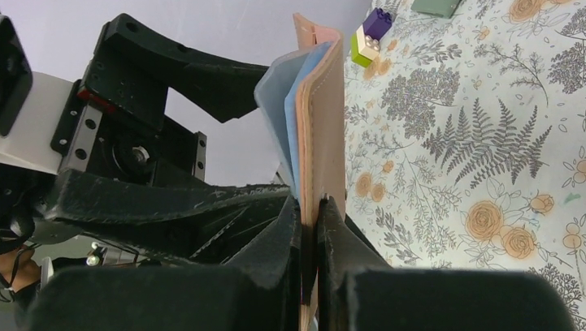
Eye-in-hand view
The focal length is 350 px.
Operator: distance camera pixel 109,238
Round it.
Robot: Around 17 centimeters.
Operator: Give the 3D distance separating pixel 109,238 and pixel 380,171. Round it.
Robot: Around 40 centimeters.
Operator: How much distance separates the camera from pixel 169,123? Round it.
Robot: Around 25 centimeters.
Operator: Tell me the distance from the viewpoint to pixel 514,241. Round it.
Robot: Around 30 centimeters.
